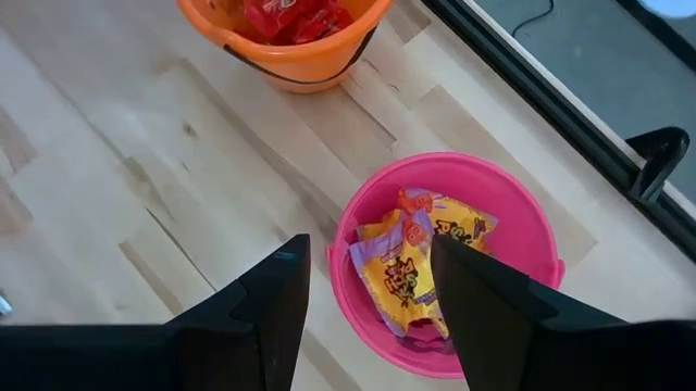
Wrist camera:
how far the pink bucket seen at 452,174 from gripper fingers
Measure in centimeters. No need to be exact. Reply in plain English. Distance from the fingertips to the pink bucket seen at 452,174: 17 centimeters.
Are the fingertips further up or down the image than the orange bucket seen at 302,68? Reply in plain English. In the image, the fingertips appear further down.
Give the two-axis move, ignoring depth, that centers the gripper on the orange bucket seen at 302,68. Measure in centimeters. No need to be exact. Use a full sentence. The horizontal and vertical correction to target the orange bucket seen at 302,68 is 4 centimeters to the left and 5 centimeters up.
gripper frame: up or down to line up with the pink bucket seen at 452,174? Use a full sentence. In the gripper frame, the vertical direction toward the pink bucket seen at 452,174 is down.
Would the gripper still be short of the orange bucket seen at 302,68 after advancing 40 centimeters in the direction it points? No.
